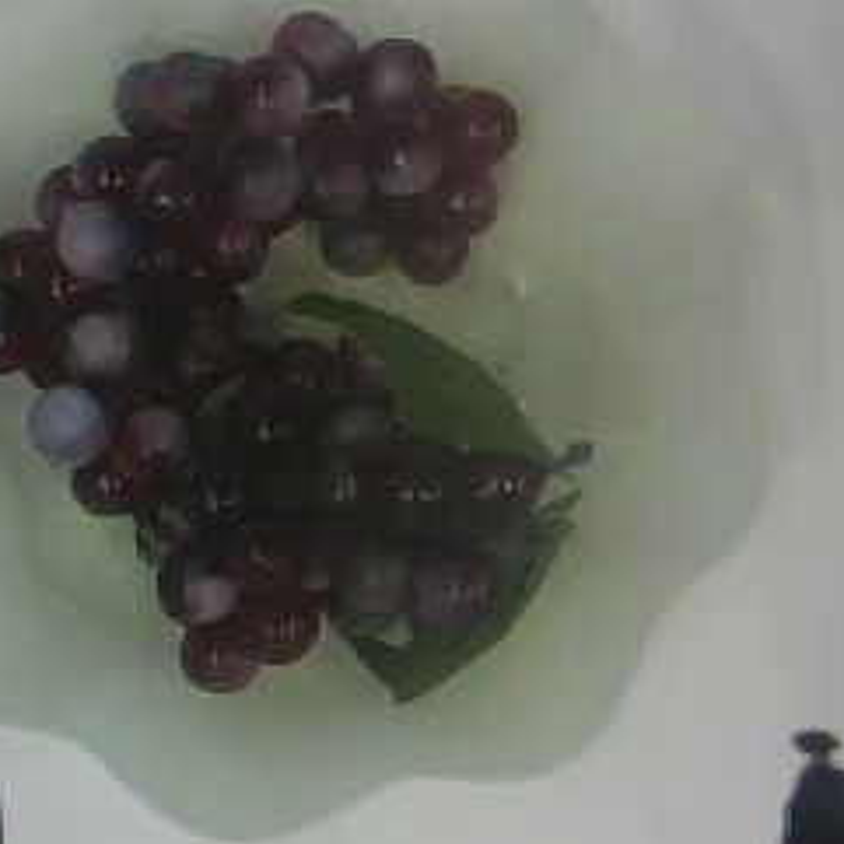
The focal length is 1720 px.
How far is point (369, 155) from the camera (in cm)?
38.9
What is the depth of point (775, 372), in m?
0.45
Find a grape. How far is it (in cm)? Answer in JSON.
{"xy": [306, 36], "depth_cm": 38.0}
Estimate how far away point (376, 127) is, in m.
0.39
